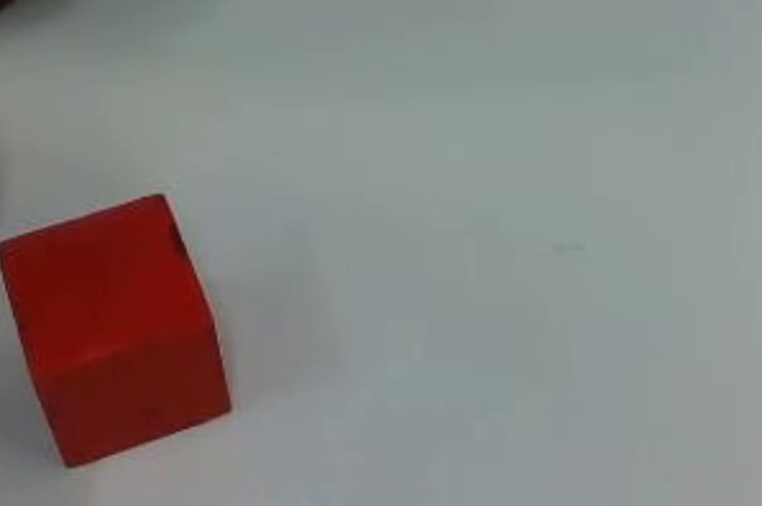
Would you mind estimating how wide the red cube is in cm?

Around 4.8 cm

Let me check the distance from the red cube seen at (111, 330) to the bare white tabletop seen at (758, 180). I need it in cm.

Around 21.3 cm

